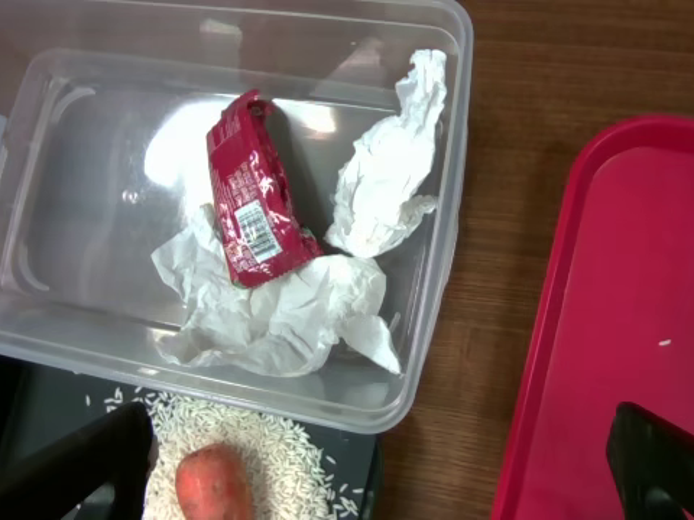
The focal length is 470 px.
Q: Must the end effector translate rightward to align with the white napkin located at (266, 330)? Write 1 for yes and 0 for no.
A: 0
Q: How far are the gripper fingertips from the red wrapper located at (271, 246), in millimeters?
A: about 184 millimeters
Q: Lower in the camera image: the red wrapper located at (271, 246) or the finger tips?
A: the finger tips
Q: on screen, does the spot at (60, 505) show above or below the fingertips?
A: below
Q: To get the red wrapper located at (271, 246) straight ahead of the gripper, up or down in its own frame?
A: down
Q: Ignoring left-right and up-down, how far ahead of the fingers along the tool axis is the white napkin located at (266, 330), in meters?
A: about 0.150 meters
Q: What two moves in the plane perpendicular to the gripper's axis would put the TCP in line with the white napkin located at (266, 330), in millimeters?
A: left: 66 millimeters / down: 79 millimeters
